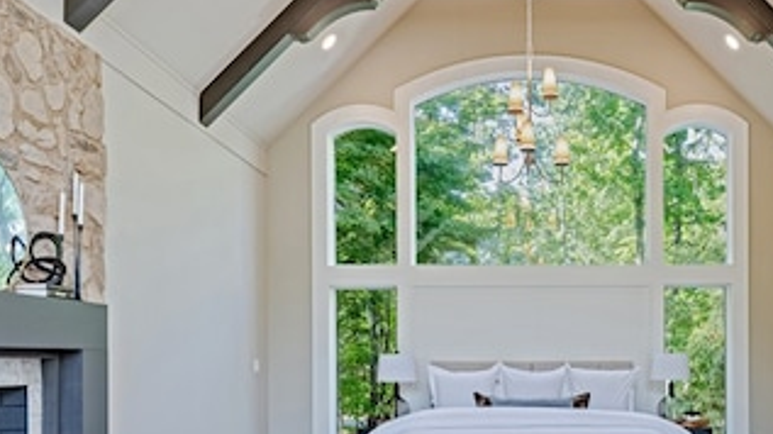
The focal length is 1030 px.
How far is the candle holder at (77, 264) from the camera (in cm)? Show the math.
Edges: (78, 221), (77, 299)
Actual size ≈ 36.9 cm
Size in pixels = sqrt((78 - 77)^2 + (299 - 221)^2) = 78 px
Depth = focal length * actual size / size in pixels = 1030 * 36.9 / 78 = 487.3 cm
